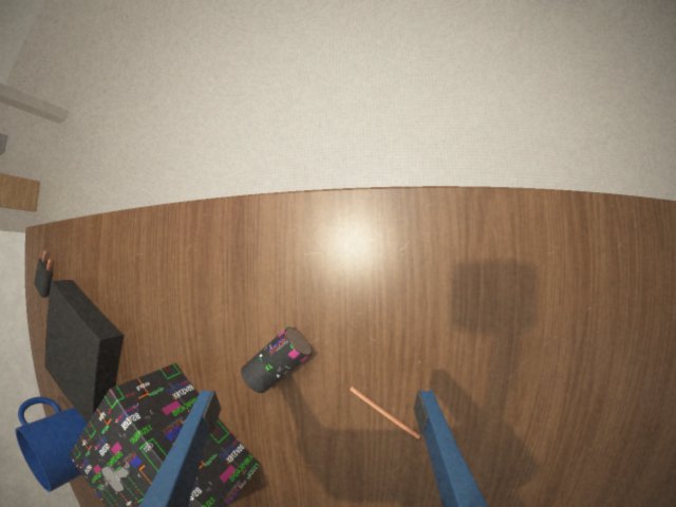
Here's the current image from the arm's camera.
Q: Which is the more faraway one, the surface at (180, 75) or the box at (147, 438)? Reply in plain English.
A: Farther: the surface at (180, 75)
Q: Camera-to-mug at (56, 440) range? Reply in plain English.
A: That's 0.209 metres.
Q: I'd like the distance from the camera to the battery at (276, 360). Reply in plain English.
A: That's 0.196 metres.
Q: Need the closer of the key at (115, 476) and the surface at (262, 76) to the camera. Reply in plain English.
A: I'd say the key at (115, 476).
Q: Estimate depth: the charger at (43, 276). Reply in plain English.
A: The camera is 0.285 metres from the charger at (43, 276).
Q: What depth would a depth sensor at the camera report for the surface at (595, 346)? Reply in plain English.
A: About 0.172 metres.
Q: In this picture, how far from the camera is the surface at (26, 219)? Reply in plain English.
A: I'd estimate 1.356 metres.
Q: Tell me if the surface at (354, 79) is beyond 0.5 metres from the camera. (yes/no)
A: Yes
